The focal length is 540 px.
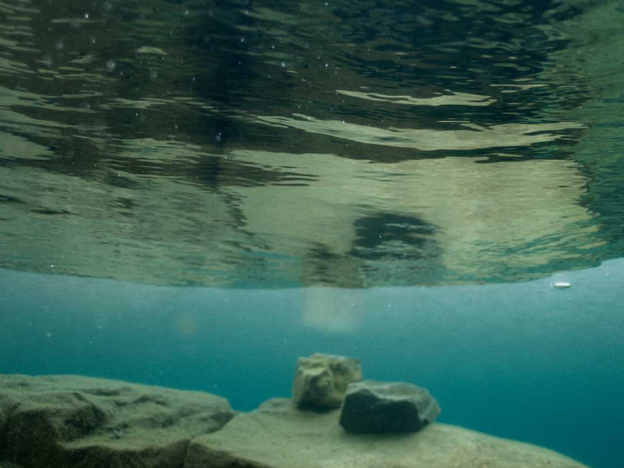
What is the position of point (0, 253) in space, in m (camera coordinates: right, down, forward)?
(-12.03, 0.51, 24.59)

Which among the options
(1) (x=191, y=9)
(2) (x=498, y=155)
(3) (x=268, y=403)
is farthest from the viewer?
(3) (x=268, y=403)

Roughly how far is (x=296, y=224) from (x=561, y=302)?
2976cm

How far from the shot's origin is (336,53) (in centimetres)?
759

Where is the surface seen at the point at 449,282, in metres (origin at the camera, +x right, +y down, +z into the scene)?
(6.21, 2.01, 23.45)

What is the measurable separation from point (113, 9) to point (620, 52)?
7036 mm

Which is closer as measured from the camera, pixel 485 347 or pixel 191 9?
pixel 191 9

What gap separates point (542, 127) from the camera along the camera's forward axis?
924cm

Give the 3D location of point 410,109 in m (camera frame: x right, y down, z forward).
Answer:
(1.74, -2.16, 8.94)

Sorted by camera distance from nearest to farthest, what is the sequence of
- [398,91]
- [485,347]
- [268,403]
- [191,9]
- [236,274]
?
[191,9]
[398,91]
[268,403]
[236,274]
[485,347]

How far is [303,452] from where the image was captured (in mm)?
8690

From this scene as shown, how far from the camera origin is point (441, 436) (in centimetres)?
944

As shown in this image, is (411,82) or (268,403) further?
(268,403)

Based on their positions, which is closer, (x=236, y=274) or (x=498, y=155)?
(x=498, y=155)

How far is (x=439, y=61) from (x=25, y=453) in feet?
25.8

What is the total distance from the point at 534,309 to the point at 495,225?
30.9 metres

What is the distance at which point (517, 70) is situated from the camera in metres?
7.52

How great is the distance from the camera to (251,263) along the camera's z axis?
2194 cm

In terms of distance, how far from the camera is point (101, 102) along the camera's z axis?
998 centimetres

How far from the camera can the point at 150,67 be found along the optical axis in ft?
28.2

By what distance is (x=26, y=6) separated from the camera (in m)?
7.56

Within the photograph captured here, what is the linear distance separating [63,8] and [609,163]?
10.2m

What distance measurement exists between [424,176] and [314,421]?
5.40m
